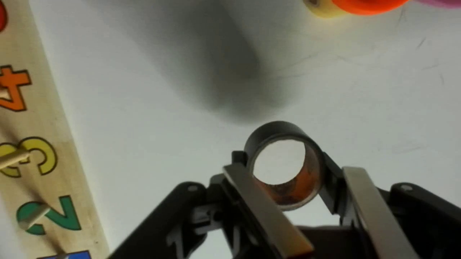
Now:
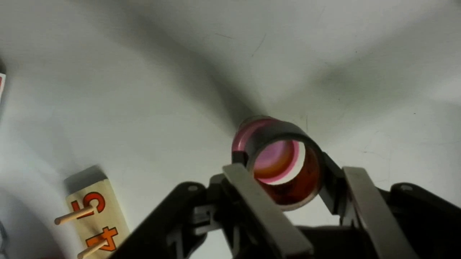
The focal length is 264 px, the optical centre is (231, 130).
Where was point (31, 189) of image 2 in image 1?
out of view
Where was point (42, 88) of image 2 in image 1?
out of view
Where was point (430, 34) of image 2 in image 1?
out of view
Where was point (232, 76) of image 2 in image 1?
out of view
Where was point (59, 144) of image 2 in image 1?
out of view
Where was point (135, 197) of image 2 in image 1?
[75, 28]
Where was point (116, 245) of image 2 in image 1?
[28, 104]
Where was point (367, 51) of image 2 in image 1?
out of view
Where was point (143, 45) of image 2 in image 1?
out of view
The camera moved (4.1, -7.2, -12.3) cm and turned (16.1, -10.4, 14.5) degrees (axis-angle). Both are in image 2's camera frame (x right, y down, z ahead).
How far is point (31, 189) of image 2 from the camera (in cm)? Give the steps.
In image 1: out of view, so can't triangulate
Depth by eye: about 33.5 cm
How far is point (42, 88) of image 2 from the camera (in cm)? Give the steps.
In image 1: out of view, so can't triangulate
Depth by eye: about 33.8 cm
